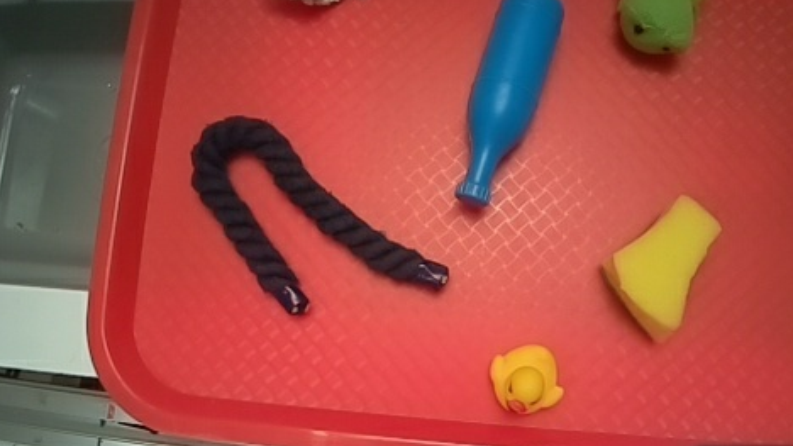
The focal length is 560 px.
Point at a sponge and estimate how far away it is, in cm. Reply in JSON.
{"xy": [663, 268], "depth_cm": 26.0}
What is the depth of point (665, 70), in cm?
29.4
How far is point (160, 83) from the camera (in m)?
0.299
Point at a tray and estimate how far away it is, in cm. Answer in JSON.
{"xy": [175, 377], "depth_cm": 28.6}
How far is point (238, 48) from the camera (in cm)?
30.1
